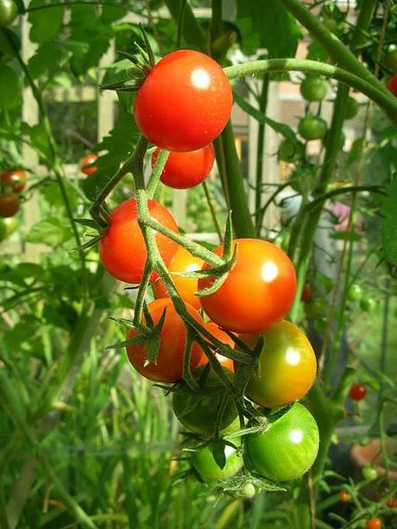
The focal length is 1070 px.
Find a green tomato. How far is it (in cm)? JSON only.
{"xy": [285, 445], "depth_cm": 37.1}
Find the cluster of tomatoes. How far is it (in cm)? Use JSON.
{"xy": [217, 312], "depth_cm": 31.4}
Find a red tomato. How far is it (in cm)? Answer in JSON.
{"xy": [183, 102], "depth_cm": 30.4}
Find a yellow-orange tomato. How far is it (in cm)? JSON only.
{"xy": [282, 367], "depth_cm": 33.5}
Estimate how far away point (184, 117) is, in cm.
30.3
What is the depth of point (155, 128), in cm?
30.3
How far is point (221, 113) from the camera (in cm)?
30.9
